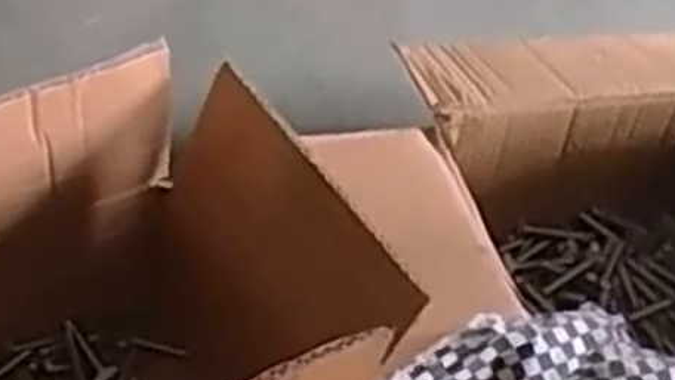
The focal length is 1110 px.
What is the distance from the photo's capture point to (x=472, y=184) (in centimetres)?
89.6

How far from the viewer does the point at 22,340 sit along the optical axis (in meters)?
0.779

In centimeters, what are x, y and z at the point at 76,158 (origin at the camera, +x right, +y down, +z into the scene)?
(-16.3, -2.0, 68.4)

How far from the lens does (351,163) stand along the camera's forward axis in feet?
2.565

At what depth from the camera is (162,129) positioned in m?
0.707

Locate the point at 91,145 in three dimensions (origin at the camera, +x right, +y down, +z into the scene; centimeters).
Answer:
(-15.4, -2.8, 68.6)

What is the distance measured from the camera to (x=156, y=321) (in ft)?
2.699

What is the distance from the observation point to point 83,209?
72.9 cm

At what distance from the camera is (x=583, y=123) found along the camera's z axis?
0.876m

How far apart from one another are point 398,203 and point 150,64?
19.9 cm

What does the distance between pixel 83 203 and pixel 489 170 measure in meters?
0.328

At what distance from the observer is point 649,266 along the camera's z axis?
3.017ft

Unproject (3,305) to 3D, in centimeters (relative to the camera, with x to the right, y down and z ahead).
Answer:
(-23.2, 8.0, 75.1)

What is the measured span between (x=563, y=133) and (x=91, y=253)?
0.373 m

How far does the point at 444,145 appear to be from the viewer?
0.802m
